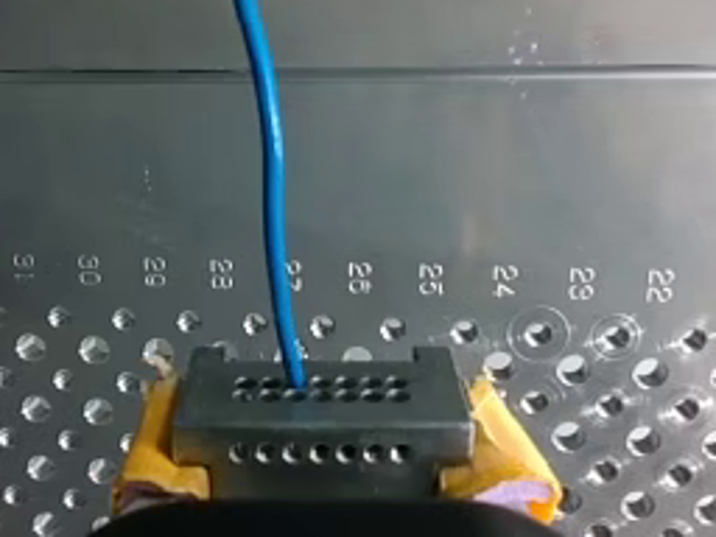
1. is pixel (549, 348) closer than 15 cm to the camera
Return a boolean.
false
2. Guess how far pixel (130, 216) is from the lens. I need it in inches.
9.4 in
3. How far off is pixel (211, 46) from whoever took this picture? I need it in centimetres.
22.6 cm
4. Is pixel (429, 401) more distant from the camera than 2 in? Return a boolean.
true
